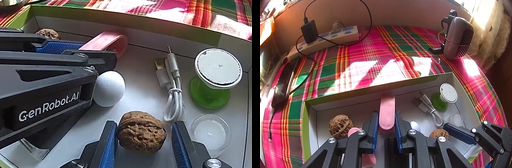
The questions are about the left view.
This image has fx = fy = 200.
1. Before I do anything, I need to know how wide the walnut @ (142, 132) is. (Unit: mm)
28 mm
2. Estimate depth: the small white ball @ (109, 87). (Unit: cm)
13.2 cm
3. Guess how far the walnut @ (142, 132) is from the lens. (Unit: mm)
107 mm
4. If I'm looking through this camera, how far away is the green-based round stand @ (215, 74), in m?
0.121 m
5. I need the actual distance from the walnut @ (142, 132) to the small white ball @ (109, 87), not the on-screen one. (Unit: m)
0.041 m
